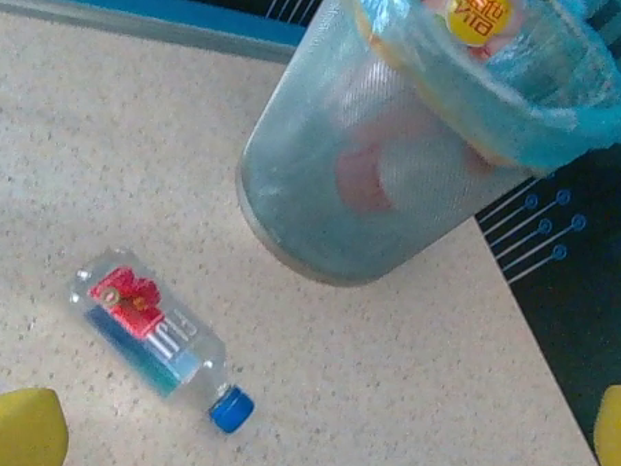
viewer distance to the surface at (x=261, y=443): 17 inches
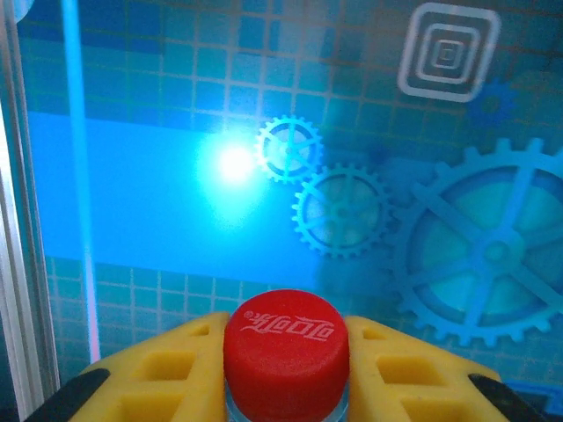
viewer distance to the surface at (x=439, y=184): 16 inches
